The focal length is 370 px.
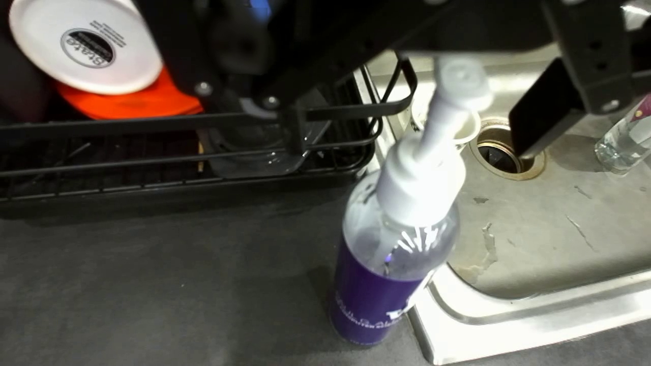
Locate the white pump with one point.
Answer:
[424,173]

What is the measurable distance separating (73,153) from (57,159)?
13 millimetres

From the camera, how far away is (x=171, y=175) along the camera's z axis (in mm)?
339

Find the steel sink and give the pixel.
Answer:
[457, 330]

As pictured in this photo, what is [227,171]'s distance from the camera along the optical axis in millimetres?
328

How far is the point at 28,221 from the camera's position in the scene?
32.2 cm

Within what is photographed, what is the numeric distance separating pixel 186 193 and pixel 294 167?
0.334ft

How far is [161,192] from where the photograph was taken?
1.083 feet

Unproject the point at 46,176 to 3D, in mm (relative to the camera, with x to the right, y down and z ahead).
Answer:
(-244, -7, 324)

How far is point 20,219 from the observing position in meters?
0.32

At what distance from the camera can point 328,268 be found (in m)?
0.31

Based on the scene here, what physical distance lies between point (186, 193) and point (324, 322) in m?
0.17

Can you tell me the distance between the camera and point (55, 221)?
32.4 cm

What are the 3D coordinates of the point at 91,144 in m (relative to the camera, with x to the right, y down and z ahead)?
(-0.218, -0.037, 0.346)

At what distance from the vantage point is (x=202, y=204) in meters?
0.34

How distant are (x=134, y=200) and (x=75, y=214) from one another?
0.164 feet
